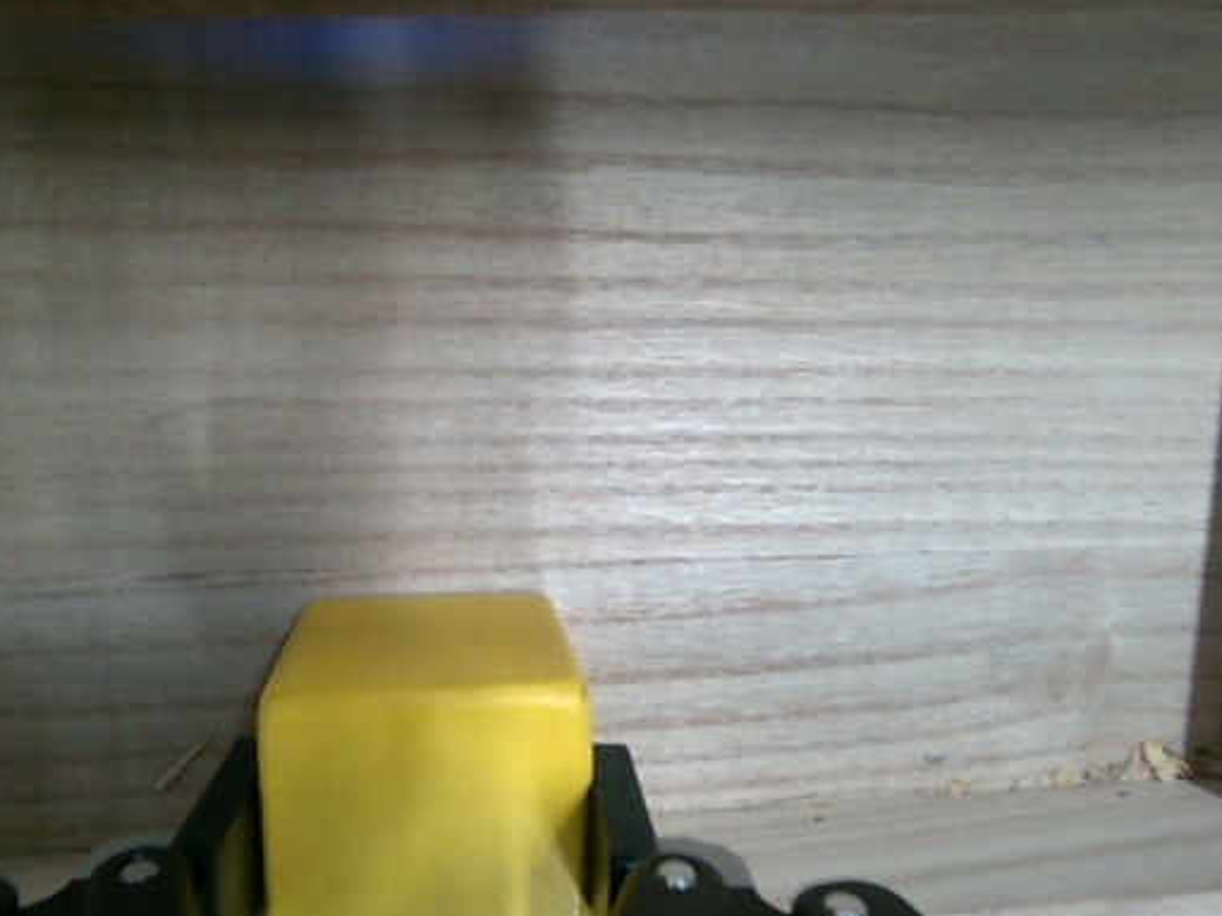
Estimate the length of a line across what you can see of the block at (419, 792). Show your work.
Actual size ≈ 4.9 cm
Edges: (261, 800), (588, 785)
Size in the image = √((588 − 261)² + (800 − 785)²) = 327 px
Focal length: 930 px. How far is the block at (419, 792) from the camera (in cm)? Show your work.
Depth = focal length × actual size ÷ size in the image = 930 × 4.9 ÷ 327 = 13.9 cm
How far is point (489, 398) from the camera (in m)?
0.182
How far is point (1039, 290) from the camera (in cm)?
19.1
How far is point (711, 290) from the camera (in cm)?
18.3
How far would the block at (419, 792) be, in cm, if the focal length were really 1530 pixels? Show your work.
Depth = focal length × actual size ÷ size in the image = 1530 × 4.9 ÷ 327 = 22.9 cm
